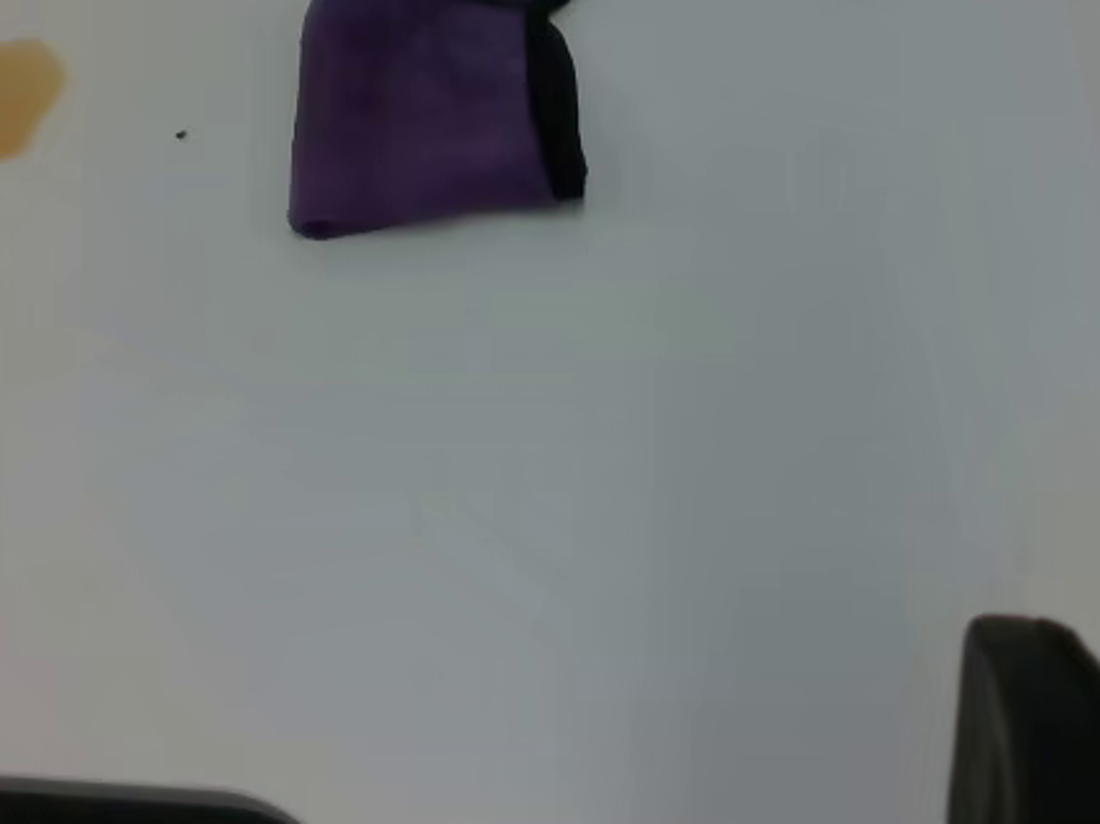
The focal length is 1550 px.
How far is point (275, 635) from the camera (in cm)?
48.6
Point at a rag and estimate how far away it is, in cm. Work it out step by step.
Location: (428, 111)
Edge pixels: (298, 105), (573, 81)
Size in pixels = √((573 - 298)² + (105 - 81)²) = 276 px
Physical size ≈ 10.3 cm
Distance from the camera = focal length · physical size / size in pixels = 1550 · 10.3 / 276 = 57.8 cm
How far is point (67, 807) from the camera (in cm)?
46.1
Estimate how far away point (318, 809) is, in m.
0.459
